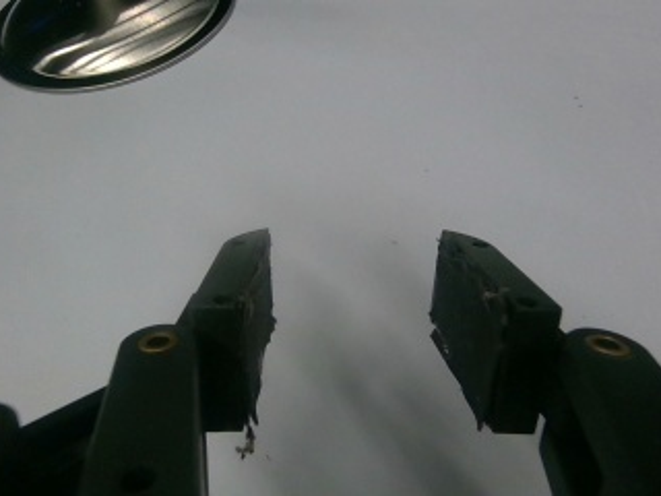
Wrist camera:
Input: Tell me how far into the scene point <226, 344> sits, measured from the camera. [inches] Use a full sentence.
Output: Looking through the camera, point <226, 344> is about 2.8in away.
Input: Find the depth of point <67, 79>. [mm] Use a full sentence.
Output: In this image, the depth of point <67, 79> is roughly 225mm.
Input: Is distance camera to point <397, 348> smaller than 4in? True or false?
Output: false
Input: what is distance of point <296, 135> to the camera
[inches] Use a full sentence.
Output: Looking through the camera, point <296, 135> is about 7.8in away.
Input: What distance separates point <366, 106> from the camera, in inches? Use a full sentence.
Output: Relative to the camera, point <366, 106> sits at a depth of 8.1in.
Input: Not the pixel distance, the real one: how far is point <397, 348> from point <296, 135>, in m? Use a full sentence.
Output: Point <397, 348> and point <296, 135> sit about 0.104m from each other.
